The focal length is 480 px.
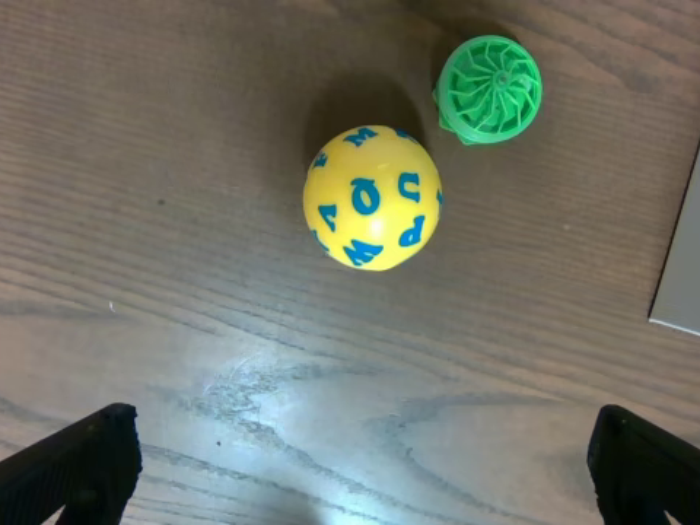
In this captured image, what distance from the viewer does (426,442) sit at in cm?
26.9

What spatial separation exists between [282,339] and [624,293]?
19.7cm

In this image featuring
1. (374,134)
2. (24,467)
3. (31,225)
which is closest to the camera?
(24,467)

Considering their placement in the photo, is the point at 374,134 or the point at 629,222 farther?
the point at 629,222

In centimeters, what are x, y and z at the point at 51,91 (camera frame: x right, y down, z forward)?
(-15.4, -8.8, 24.4)

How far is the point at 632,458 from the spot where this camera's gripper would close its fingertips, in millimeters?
50

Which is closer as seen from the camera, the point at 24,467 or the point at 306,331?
the point at 24,467

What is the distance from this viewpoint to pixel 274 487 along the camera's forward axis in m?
0.27

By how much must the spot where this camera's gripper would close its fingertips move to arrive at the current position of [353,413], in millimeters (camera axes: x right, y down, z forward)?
(1, 51, 171)

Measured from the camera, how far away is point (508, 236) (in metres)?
0.26

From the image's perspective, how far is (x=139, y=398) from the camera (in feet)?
0.85

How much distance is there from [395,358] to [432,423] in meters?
0.04

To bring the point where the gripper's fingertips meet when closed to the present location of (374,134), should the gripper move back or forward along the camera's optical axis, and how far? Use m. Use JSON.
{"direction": "forward", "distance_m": 0.107}

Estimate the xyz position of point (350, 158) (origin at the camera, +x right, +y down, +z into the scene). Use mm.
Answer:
(0, -43, 197)

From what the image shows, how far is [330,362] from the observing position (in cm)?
26.3

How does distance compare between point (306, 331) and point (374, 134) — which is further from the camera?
point (306, 331)

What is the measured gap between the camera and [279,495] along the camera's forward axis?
268 mm

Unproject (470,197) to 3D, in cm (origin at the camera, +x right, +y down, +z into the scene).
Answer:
(6.6, -3.6, 25.9)

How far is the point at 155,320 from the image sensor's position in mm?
256

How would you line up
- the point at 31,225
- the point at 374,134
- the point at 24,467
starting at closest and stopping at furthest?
the point at 24,467 < the point at 374,134 < the point at 31,225

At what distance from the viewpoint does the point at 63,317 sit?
0.833 ft

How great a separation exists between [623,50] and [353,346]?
221 mm

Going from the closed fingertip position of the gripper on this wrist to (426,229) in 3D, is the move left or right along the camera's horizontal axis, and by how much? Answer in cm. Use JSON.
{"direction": "right", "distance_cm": 3.3}

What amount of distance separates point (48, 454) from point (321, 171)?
0.15m

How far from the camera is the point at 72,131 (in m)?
0.25

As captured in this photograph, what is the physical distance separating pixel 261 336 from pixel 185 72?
145 mm

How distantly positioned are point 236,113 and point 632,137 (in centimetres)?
21.8
